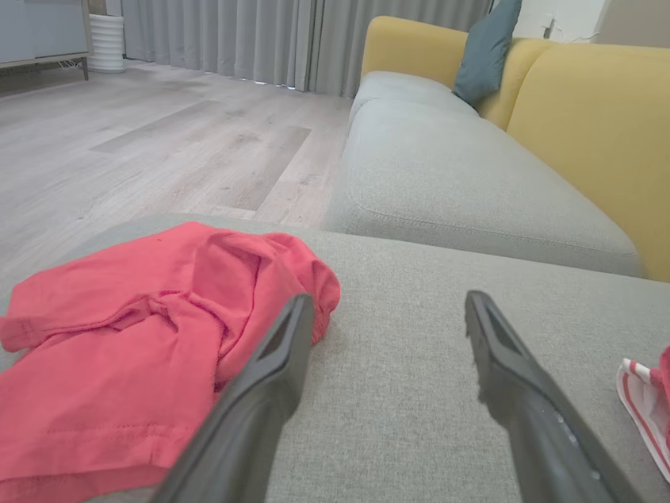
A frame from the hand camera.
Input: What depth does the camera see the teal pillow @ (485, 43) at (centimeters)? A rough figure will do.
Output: ~170cm
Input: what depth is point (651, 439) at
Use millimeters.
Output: ~212mm
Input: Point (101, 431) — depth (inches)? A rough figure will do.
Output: ~7in
